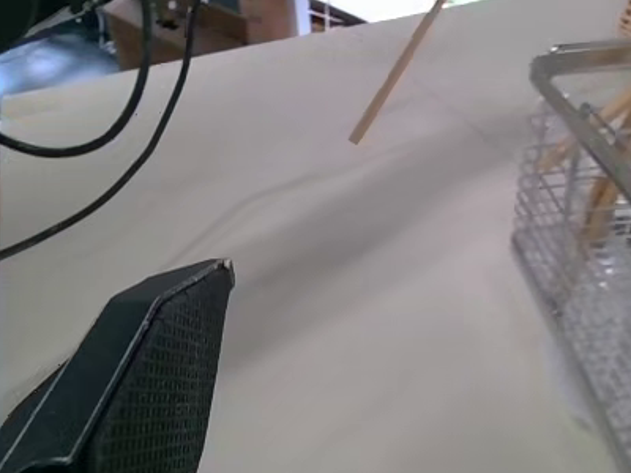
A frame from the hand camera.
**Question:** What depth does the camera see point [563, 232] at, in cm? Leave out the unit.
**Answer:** 32.2

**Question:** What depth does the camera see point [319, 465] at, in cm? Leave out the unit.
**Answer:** 29.1

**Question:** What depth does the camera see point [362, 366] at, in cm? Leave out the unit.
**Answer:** 33.7

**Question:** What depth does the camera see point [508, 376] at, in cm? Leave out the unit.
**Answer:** 32.5

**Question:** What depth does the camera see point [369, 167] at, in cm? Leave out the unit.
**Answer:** 49.2

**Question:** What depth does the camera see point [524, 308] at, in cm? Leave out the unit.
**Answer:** 36.2

